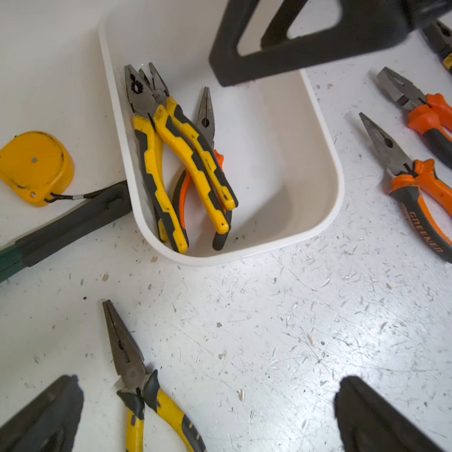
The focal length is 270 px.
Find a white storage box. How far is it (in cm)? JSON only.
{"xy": [281, 168], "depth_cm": 27.7}
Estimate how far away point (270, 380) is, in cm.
22.9
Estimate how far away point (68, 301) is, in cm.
23.2
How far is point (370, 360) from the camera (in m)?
0.239
